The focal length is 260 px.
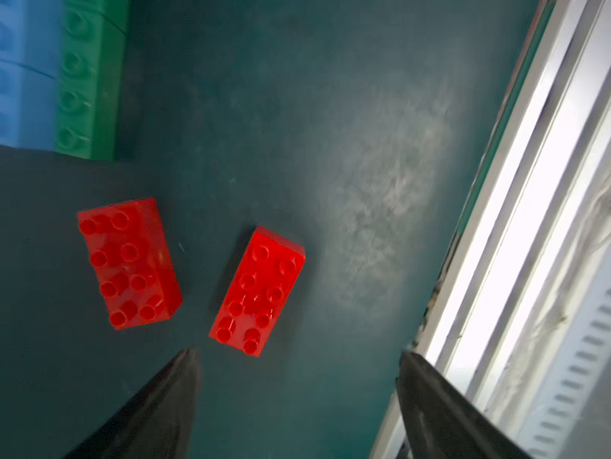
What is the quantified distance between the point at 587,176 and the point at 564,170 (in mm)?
16

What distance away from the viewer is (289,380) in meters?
0.176

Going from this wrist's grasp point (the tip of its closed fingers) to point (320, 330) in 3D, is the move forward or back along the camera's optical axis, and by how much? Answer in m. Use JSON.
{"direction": "forward", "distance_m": 0.075}

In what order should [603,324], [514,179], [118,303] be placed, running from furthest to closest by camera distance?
[603,324]
[514,179]
[118,303]

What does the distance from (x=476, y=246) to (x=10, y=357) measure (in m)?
0.302

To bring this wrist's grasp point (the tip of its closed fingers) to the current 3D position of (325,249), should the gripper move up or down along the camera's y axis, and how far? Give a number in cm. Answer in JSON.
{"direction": "up", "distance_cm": 3.7}

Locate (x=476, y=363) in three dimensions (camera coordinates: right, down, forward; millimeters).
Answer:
(120, 89, 185)

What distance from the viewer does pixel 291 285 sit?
14.2cm

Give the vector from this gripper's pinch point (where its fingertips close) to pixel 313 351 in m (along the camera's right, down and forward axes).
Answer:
(0.007, 0.028, 0.077)

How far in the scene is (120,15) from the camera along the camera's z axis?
0.123m

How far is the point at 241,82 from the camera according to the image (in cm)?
14.1

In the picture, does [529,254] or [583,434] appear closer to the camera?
[529,254]

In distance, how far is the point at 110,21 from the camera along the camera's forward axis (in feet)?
0.383

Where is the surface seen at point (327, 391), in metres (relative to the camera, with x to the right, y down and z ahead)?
(0.015, 0.105, 0.180)

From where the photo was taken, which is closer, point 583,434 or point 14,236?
point 14,236

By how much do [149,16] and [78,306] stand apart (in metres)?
0.161

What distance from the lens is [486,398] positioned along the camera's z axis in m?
0.190

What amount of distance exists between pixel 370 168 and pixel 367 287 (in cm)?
7.1

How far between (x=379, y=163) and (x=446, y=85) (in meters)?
0.057

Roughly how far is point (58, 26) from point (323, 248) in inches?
6.26

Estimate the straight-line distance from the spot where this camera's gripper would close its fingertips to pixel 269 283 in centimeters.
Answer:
5.3

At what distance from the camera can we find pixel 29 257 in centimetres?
14.7

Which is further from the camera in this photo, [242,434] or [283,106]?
[242,434]

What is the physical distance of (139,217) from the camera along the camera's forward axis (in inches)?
5.11

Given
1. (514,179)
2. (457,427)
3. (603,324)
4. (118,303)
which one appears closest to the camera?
(457,427)

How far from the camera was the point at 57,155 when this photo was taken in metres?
0.139

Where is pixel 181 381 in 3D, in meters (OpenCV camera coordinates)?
(-0.042, 0.047, 0.086)
